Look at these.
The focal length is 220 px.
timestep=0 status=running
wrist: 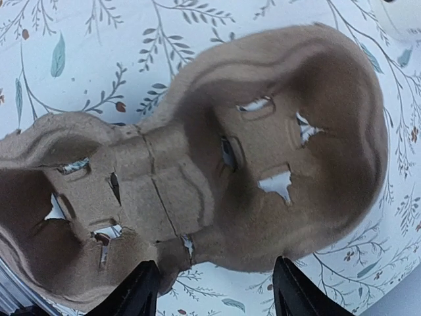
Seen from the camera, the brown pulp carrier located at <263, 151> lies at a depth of 5.0 inches.
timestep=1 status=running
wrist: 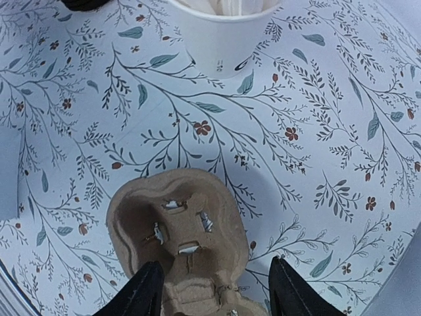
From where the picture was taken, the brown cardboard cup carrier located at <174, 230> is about 8.0 inches away.
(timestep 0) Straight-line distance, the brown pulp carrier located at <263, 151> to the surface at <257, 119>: 0.7 inches.
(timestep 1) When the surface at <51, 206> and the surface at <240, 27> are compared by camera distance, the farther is the surface at <51, 206>.
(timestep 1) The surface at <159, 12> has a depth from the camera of 9.3 inches.
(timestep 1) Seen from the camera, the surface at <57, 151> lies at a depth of 8.4 inches.
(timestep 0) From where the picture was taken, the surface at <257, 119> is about 4.9 inches away.
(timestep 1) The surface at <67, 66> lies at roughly 8.9 inches from the camera.
